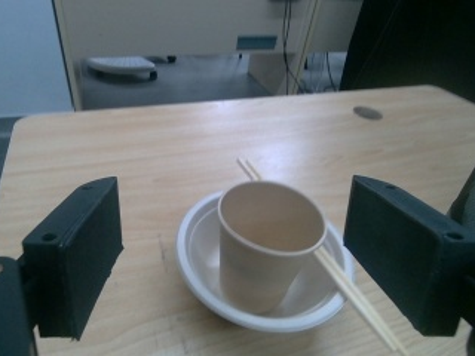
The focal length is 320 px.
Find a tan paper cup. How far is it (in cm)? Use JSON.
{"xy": [270, 218], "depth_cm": 26.0}
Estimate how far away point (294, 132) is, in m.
0.487
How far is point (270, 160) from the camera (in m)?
0.424
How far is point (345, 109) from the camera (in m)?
0.566
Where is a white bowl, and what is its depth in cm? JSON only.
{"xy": [312, 301], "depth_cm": 23.5}
